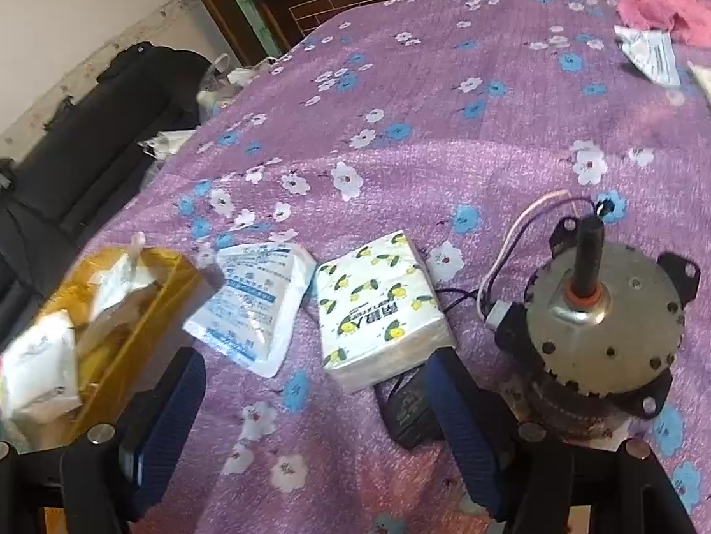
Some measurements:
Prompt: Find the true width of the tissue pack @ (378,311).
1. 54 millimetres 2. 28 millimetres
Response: 1. 54 millimetres

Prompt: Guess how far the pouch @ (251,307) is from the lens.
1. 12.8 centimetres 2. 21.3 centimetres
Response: 2. 21.3 centimetres

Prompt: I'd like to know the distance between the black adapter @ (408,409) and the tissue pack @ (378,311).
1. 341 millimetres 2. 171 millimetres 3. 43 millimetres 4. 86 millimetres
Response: 3. 43 millimetres

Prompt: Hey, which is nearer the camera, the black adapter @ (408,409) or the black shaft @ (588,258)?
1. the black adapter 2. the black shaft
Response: 2. the black shaft

